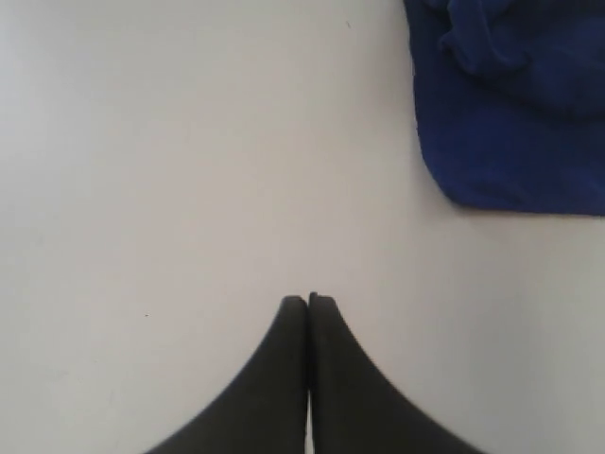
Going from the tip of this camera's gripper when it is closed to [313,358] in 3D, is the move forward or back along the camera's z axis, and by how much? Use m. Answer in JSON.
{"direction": "back", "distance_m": 0.030}

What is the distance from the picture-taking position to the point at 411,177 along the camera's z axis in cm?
34.1

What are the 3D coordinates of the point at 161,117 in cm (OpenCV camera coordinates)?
(-10.1, -6.4, 33.8)

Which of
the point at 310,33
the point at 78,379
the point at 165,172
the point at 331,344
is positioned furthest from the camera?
the point at 310,33

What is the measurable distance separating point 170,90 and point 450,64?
0.216 metres

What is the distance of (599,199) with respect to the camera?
33.8 centimetres

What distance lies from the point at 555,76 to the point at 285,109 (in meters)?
0.207

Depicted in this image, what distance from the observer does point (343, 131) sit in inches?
13.76

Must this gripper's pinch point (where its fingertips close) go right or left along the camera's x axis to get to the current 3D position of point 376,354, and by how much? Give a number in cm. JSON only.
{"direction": "right", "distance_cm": 4.6}

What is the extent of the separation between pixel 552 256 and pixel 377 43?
0.686 feet

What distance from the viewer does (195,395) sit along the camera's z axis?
273mm

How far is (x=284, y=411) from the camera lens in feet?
0.226

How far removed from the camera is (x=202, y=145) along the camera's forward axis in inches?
13.14

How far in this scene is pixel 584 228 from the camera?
34.0 centimetres

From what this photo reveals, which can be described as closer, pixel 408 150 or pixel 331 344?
pixel 331 344

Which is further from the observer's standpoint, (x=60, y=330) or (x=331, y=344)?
(x=60, y=330)

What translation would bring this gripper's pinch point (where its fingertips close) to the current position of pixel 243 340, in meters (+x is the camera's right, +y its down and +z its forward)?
(-0.037, 0.051, 0.167)

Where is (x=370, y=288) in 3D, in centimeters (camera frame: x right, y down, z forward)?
(4.6, 5.4, 30.8)

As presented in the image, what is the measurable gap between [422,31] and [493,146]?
11.0cm

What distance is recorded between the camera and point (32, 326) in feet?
0.909

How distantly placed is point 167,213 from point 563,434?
0.285m

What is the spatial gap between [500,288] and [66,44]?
0.359 meters

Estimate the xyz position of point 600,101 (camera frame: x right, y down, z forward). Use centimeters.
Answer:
(22.8, -7.9, 35.8)

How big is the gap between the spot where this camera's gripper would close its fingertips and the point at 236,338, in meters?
0.179

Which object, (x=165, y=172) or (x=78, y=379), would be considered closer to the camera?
(x=78, y=379)

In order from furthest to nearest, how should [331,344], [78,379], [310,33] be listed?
[310,33], [78,379], [331,344]

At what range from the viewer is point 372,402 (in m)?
0.072
